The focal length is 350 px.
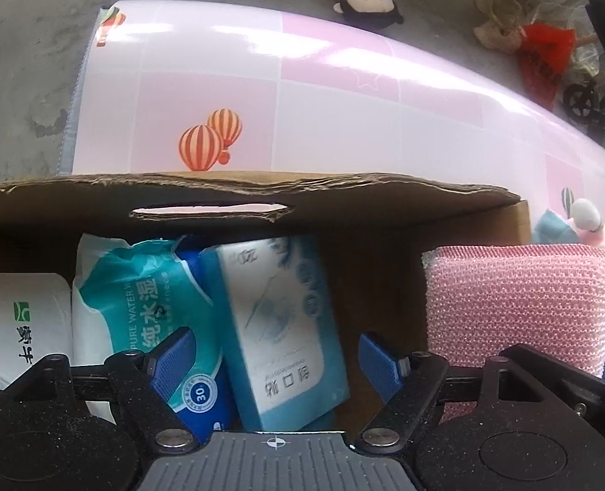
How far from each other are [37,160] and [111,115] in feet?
1.602

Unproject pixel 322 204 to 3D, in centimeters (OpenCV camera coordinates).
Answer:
(0.8, -1.7, 14.6)

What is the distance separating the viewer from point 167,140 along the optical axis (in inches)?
7.99

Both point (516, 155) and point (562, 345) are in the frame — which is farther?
point (516, 155)

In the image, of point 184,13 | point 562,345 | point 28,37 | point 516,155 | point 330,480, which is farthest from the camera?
point 28,37

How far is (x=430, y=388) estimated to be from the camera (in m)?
0.078

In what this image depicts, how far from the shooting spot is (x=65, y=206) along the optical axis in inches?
4.44

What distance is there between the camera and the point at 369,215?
0.181 m

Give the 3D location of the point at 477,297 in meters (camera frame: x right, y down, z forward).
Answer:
(0.066, 0.019, 0.120)

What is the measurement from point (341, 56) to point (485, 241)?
0.570ft

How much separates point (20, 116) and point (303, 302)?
27.40 inches

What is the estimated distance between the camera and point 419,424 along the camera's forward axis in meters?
0.068

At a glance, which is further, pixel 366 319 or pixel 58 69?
pixel 58 69

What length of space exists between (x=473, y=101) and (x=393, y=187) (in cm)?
22.3

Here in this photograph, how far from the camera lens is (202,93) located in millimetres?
208

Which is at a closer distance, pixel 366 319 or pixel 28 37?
pixel 366 319

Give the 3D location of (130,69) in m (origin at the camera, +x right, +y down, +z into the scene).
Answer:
(-0.114, -0.120, 0.195)

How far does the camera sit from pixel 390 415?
2.72 inches

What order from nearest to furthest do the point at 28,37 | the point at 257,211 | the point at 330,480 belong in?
the point at 330,480, the point at 257,211, the point at 28,37

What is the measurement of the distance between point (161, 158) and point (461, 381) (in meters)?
0.199

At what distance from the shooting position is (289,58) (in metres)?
0.226

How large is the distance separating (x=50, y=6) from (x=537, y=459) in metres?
0.995

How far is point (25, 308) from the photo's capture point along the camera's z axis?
0.411ft
